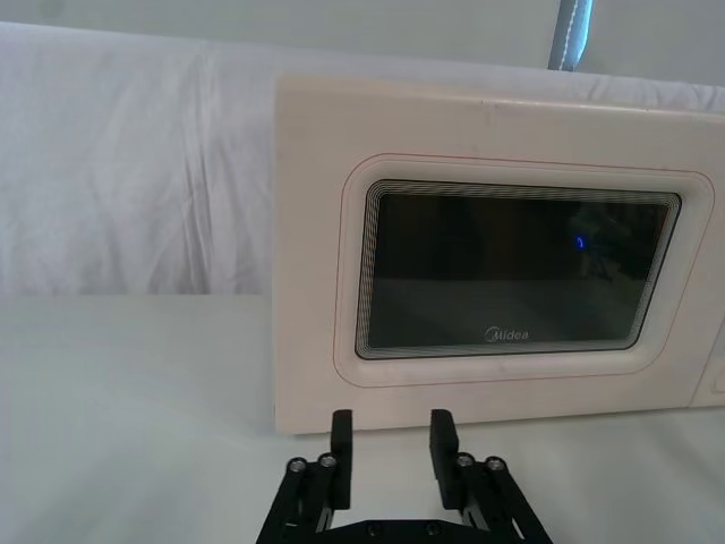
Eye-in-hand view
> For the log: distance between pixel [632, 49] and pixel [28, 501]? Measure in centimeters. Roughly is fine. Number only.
111
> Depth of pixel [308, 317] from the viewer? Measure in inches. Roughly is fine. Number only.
11
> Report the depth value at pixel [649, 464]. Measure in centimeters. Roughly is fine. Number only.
34
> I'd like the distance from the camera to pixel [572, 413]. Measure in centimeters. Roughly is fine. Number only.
37
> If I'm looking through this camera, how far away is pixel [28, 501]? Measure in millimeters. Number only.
280
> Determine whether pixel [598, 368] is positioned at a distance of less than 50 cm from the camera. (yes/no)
Yes.
